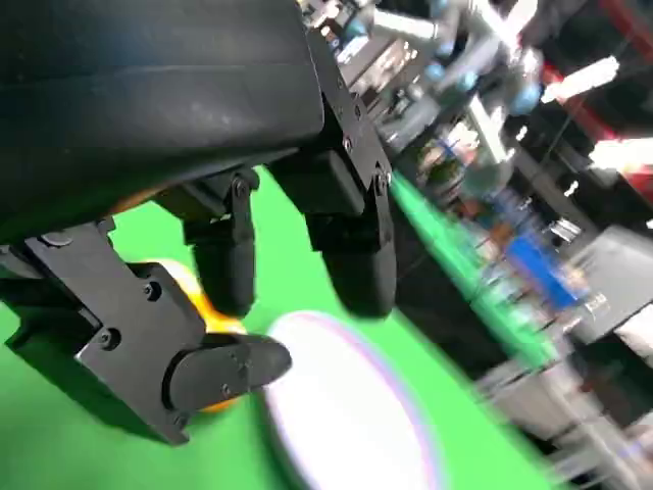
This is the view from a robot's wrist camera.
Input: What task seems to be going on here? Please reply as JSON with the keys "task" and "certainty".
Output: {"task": "the robotic hand appears to be handling or reaching for an orange-yellow object beside a round white item, perhaps to place it there", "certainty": "low"}
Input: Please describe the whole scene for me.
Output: A black robotic hand with jointed fingers reaches over a bright green surface, where there is an orange-yellow object partly hidden behind the fingers and a round white item with a pinkish-purple rim. The background is a blurry, tilted indoor space with bright lights, pipes or ducts overhead, and cluttered work areas.
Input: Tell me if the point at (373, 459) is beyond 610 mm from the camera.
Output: no
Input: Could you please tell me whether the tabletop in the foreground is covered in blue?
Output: No, the surface in the foreground is green.
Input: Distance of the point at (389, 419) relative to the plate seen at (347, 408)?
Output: 55 mm
